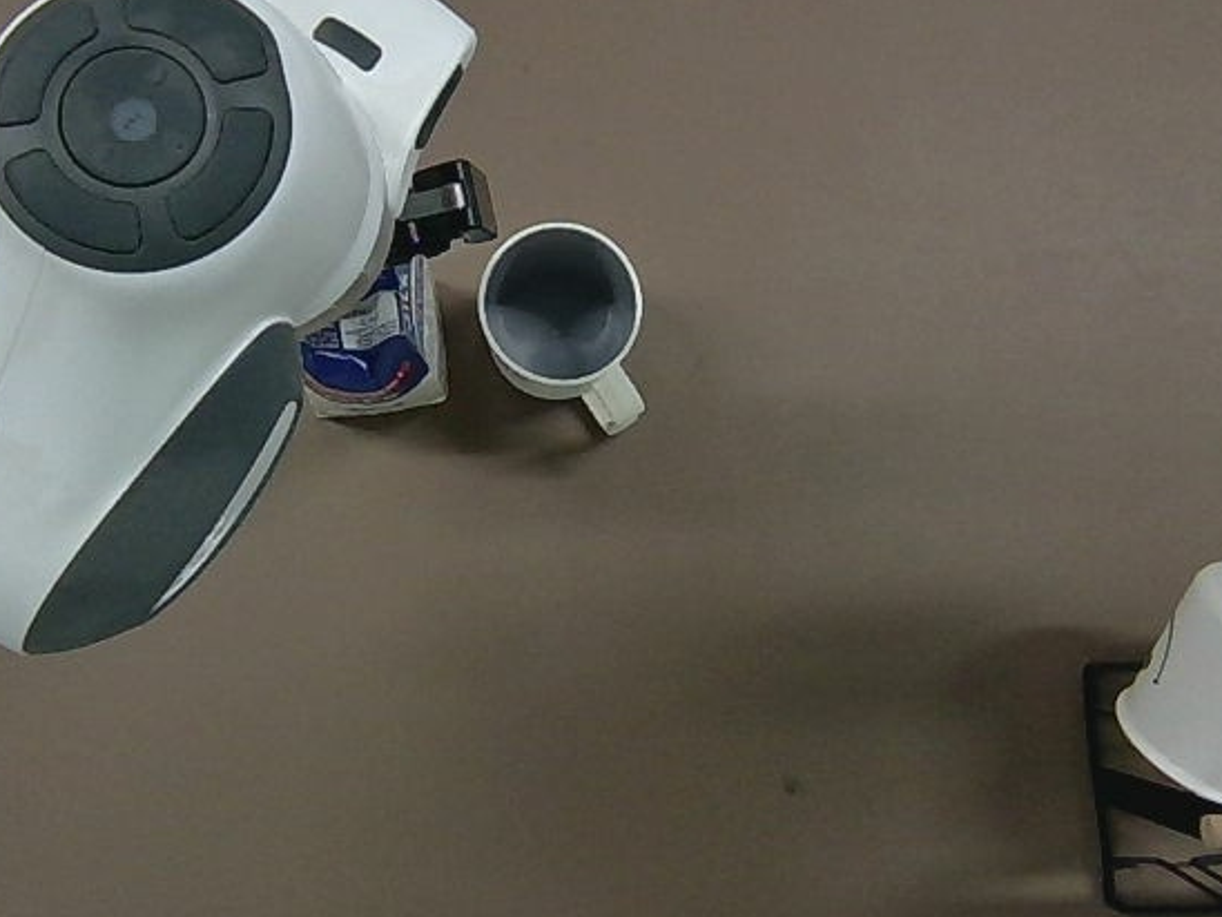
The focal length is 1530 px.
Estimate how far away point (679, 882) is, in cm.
83.0
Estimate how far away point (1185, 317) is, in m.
0.86
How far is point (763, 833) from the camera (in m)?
0.83
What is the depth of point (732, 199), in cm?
87.3
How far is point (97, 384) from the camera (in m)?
0.35
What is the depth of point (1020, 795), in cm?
83.7
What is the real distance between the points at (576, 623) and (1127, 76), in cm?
44.5
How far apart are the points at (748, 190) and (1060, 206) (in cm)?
17.9
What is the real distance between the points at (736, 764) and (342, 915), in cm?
22.9
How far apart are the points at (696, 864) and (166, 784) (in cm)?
29.4
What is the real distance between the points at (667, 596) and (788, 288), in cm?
18.7
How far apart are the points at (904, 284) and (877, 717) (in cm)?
24.2
